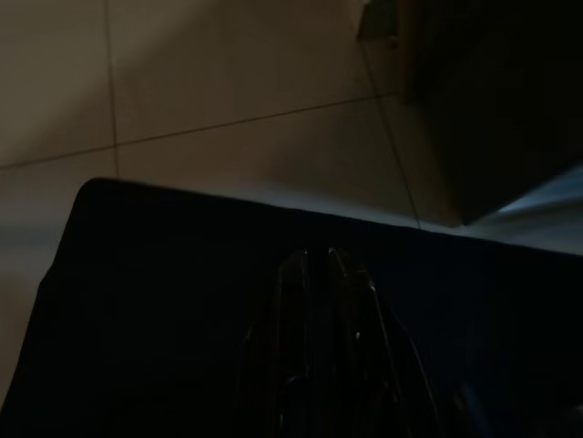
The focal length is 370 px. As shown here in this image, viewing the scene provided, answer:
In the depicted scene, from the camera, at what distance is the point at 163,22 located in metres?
0.913

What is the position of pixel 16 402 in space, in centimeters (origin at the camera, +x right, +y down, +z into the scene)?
(-47.7, 30.9, 61.7)

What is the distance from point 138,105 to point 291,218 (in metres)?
0.455

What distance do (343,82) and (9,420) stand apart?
3.082 feet

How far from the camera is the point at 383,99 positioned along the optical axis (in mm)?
872

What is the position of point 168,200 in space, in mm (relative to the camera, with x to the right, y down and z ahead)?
(-277, -46, 789)

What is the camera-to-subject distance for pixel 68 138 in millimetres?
828

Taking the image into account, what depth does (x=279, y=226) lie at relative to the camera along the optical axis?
0.782m

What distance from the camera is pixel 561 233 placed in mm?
786

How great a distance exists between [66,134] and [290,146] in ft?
1.697

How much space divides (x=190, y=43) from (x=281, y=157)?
38.3 cm

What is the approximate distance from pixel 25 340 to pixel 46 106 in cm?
53.6

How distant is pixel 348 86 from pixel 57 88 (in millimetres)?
698

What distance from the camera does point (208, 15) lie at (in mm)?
924

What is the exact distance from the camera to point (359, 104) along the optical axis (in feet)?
2.846

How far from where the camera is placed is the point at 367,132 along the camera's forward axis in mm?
850

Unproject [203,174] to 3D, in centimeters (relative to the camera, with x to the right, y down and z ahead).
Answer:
(-20.5, -10.5, 81.3)

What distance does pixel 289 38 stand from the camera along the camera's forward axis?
2.989 ft
